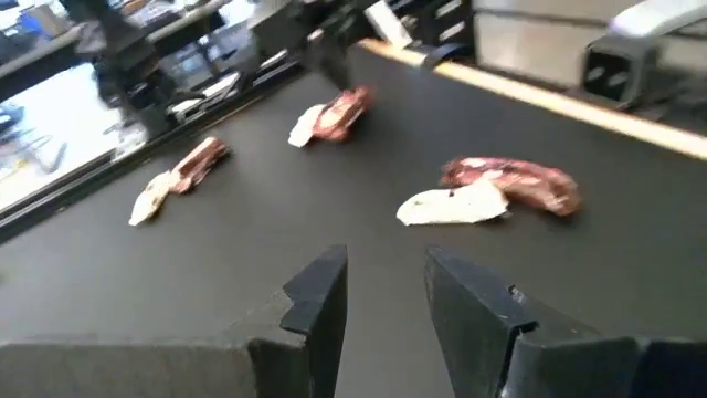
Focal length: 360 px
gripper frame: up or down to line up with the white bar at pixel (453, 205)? down
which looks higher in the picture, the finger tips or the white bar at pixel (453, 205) the white bar at pixel (453, 205)
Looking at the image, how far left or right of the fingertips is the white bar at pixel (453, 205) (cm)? right 6.0 centimeters
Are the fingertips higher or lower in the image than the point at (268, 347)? higher
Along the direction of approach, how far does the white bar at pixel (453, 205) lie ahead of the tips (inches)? 5.8 inches
